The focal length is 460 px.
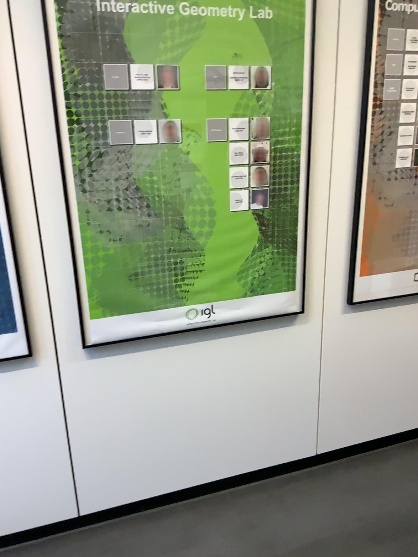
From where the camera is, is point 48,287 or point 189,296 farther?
point 189,296

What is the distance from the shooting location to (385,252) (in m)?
2.02

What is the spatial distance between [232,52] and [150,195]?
565mm

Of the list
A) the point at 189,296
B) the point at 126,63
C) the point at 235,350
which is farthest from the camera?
the point at 235,350

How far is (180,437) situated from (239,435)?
278mm

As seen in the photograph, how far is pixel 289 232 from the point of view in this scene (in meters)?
1.84

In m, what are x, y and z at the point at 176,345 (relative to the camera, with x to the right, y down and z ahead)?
(-0.13, 0.30, 1.86)

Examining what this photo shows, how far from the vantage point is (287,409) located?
2123 millimetres

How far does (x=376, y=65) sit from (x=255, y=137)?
572 millimetres

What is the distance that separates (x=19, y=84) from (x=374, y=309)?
1678 millimetres

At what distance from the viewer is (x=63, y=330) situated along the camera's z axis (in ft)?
5.53

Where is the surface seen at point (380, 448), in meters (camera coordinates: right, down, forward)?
(0.88, 0.90, 2.37)

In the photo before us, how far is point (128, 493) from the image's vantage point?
1.99 meters

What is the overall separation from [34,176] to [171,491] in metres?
1.46

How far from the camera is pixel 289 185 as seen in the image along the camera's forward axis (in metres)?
1.78

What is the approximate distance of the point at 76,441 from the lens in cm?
183

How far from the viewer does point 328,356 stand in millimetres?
2113

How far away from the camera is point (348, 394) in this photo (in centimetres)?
221

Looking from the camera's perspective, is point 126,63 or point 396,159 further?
point 396,159

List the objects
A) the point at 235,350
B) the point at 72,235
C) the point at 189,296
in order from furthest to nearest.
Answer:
the point at 235,350 → the point at 189,296 → the point at 72,235

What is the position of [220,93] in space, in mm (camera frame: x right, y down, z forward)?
(41, -621, 1605)

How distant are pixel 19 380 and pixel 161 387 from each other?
54 cm

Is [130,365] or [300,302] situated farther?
[300,302]
